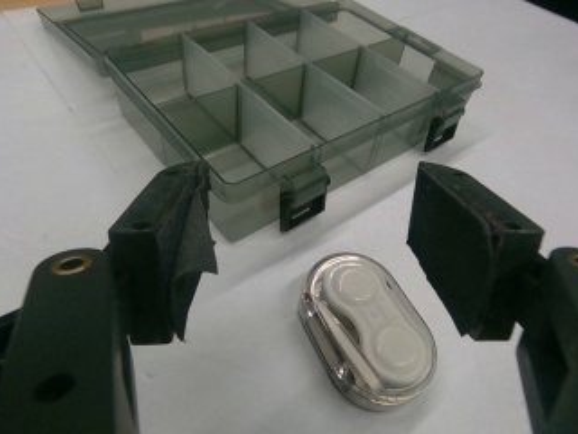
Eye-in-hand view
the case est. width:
6 cm
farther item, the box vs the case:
the box
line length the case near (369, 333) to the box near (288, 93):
15 cm
